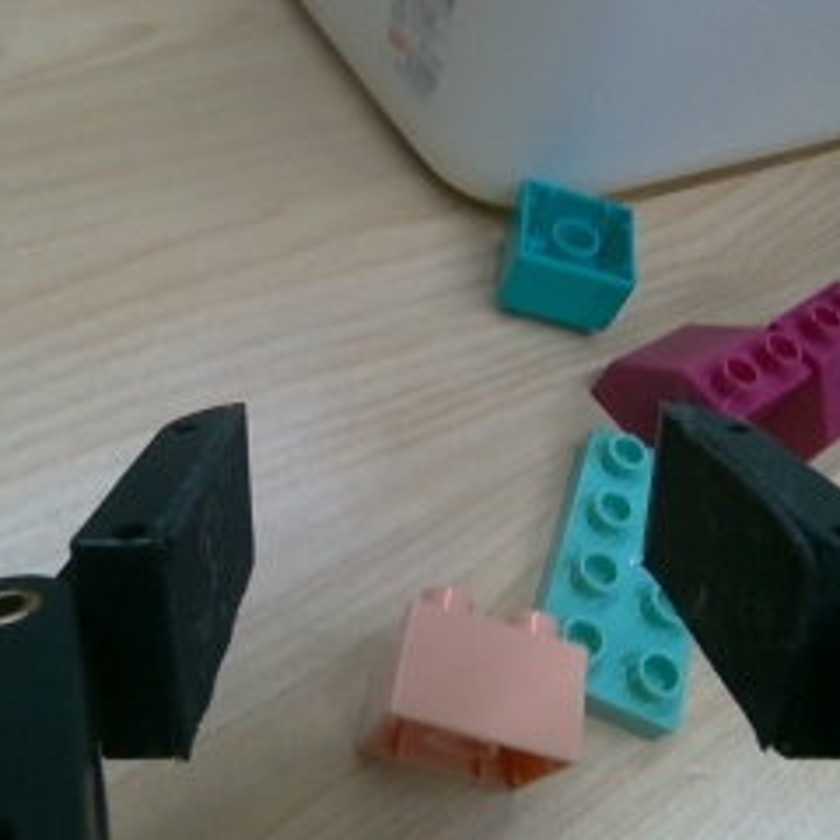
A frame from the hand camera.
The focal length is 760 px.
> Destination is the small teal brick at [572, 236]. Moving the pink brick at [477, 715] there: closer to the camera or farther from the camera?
Farther
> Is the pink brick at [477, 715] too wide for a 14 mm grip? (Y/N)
Y
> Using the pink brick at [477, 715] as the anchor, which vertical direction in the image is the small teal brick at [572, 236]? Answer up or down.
Up
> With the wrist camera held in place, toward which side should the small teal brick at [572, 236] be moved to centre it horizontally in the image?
Left
